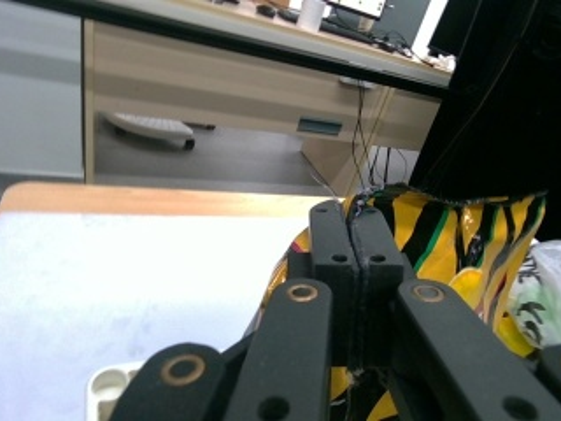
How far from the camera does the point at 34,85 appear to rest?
1208 mm

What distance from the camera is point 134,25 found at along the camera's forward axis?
950 millimetres

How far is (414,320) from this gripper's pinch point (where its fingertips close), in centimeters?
5.0

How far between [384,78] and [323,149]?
0.886 meters

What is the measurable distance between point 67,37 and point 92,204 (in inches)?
38.15

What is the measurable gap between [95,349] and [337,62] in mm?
1064

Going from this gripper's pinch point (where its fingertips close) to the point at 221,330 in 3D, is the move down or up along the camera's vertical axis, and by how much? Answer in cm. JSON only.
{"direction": "down", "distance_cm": 9.6}

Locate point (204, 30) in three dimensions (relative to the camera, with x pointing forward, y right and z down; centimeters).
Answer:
(101.9, -20.1, -47.7)

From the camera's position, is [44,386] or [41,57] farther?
[41,57]

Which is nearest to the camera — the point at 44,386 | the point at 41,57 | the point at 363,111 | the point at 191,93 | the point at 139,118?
the point at 44,386

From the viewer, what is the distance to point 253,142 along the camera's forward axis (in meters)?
2.288

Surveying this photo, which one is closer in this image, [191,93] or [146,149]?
[191,93]

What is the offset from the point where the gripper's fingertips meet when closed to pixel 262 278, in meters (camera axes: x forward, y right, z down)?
(0.287, -0.035, 0.063)

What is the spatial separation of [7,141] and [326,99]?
1.143 meters

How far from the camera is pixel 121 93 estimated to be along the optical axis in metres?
1.350

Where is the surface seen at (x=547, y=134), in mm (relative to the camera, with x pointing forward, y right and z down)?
(1367, 1010, -288)

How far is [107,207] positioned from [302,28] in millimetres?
1208

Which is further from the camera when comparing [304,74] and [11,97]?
[304,74]

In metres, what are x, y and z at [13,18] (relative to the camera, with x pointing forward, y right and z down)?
(1.101, -0.744, -0.536)

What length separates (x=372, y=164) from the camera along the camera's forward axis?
192.2cm

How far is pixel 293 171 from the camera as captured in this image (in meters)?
2.098

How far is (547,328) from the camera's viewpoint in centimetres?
25.8

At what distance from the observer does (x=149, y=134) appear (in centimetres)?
186.6

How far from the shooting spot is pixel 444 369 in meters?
0.054

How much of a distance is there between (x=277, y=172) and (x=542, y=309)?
1.783 metres

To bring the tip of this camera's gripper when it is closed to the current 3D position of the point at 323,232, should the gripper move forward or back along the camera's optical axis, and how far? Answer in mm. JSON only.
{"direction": "back", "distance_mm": 18}

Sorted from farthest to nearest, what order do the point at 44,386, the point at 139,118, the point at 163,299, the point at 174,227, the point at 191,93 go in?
the point at 139,118 > the point at 191,93 > the point at 174,227 > the point at 163,299 > the point at 44,386
